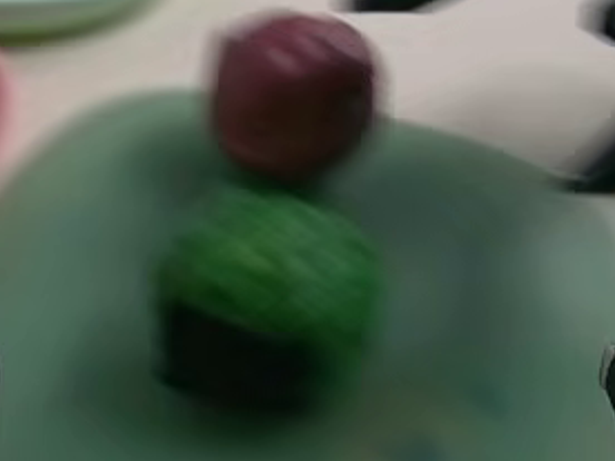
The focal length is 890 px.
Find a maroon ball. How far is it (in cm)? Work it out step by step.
Pixel: (290, 94)
Endpoints: (295, 14), (295, 185)
Size in pixels = 185 − 14 = 171 px
Actual size ≈ 5.4 cm
Distance = focal length × actual size ÷ size in pixels = 890 × 5.4 ÷ 171 = 28.1 cm
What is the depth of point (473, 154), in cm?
32.5
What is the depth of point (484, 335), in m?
0.256
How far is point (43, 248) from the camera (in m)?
0.273
